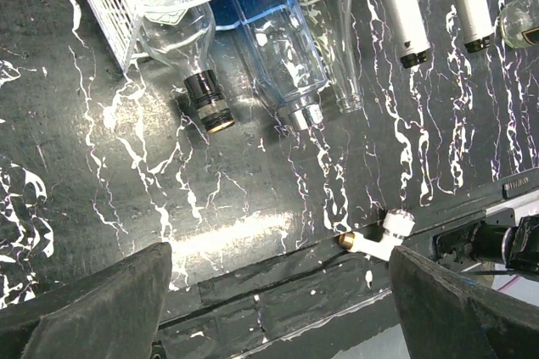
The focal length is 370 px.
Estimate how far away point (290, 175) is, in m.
0.442
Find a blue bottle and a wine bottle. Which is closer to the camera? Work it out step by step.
Blue bottle: at (284, 61), depth ≈ 35.1 cm
Wine bottle: at (532, 25), depth ≈ 59.0 cm
Compare the depths: 35.1 < 59.0
Closer: blue bottle
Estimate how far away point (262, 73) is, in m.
0.359
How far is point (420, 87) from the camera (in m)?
0.533
